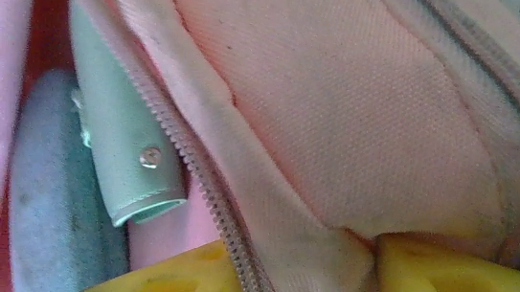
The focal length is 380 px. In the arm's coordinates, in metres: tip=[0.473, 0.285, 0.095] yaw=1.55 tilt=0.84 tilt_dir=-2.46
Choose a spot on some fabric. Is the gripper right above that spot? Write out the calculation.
Fabric: pixel (354, 168)
Going straight down, the gripper lands at: (314, 252)
Gap right in the image ≈ 0.022 m
Gap up in the image ≈ 0.019 m
Image right, in the arm's axes = (cos(yaw), sin(yaw)) = (cos(1.55), sin(1.55)) = (0.021, 1.000)
Image up, in the arm's axes = (-sin(yaw), cos(yaw)) = (-1.000, 0.021)
Move = gap right · image right + gap up · image up = 0.022 · (0.021, 1.000) + 0.019 · (-1.000, 0.021) = (-0.019, 0.022) m
New position = tip + move = (0.473, 0.285) + (-0.019, 0.022) = (0.454, 0.307) m
Distance to move = √((-0.019)² + 0.022²) = 0.029 m
Lined up (within 0.02 m)? 0.029 ≥ 0.02, so no
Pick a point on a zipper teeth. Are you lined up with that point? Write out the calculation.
Zipper teeth: pixel (206, 178)
Going straight down, the gripper lands at: (314, 252)
Gap right in the image ≈ -0.004 m
Gap up in the image ≈ 0.019 m
Image right, in the arm's axes = (cos(yaw), sin(yaw)) = (cos(1.55), sin(1.55)) = (0.021, 1.000)
Image up, in the arm's axes = (-sin(yaw), cos(yaw)) = (-1.000, 0.021)
Move = gap right · image right + gap up · image up = -0.004 · (0.021, 1.000) + 0.019 · (-1.000, 0.021) = (-0.019, -0.004) m
New position = tip + move = (0.473, 0.285) + (-0.019, -0.004) = (0.454, 0.281) m
Distance to move = √((-0.019)² + (-0.004)²) = 0.019 m
Lined up (within 0.02 m)? 0.019 < 0.02, so yes
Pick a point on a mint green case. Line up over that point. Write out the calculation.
Mint green case: pixel (125, 129)
Going straight down, the gripper lands at: (314, 252)
Gap right in the image ≈ -0.043 m
Gap up in the image ≈ 0.032 m
Image right, in the arm's axes = (cos(yaw), sin(yaw)) = (cos(1.55), sin(1.55)) = (0.021, 1.000)
Image up, in the arm's axes = (-sin(yaw), cos(yaw)) = (-1.000, 0.021)
Move = gap right · image right + gap up · image up = -0.043 · (0.021, 1.000) + 0.032 · (-1.000, 0.021) = (-0.033, -0.042) m
New position = tip + move = (0.473, 0.285) + (-0.033, -0.042) = (0.440, 0.243) m
Distance to move = √((-0.033)² + (-0.042)²) = 0.053 m
Lined up before the move (within 0.02 m)? 0.053 ≥ 0.02, so no
